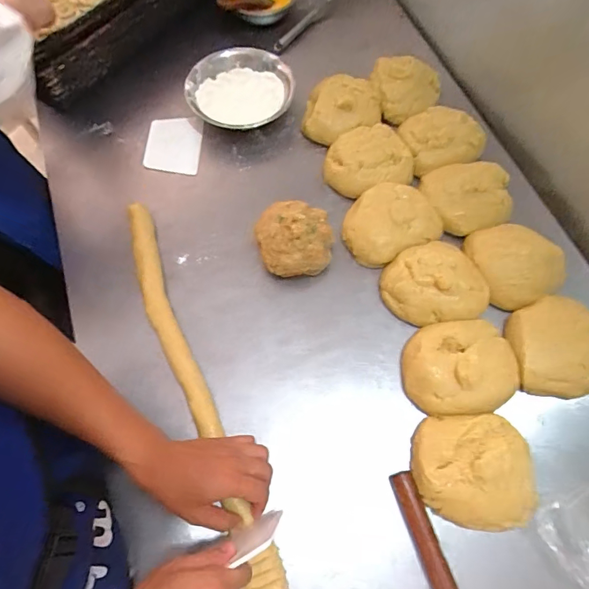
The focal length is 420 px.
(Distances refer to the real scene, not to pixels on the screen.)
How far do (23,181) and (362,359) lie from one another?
59.0cm

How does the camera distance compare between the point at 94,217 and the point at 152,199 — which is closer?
the point at 152,199

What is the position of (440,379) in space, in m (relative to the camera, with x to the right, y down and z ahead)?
(0.189, 0.111, 0.542)

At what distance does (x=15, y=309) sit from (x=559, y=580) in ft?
2.13

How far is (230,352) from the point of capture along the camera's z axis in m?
0.61

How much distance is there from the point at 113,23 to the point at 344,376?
0.72 metres

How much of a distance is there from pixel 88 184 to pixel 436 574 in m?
0.82

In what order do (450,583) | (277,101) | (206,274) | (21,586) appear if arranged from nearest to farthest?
(21,586) → (450,583) → (206,274) → (277,101)

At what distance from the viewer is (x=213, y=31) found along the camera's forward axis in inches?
33.97

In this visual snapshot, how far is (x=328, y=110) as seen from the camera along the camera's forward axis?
2.410 feet

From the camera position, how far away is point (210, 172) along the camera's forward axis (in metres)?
0.73

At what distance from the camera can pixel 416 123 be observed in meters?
0.72

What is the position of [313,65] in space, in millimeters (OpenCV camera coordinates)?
(48, -598, 1090)

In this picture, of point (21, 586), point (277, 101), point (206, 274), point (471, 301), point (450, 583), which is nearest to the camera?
point (21, 586)

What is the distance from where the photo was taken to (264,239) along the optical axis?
0.62 metres

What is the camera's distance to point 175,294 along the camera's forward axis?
25.59 inches

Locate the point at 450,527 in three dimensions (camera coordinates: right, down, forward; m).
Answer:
(0.192, 0.287, 0.513)

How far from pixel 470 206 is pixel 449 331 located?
21.1cm

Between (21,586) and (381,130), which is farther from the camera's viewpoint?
(381,130)

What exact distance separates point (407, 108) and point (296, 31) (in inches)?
12.05

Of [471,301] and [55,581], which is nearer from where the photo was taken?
[55,581]

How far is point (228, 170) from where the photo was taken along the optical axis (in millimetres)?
737

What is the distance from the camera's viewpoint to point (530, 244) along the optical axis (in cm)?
61.0
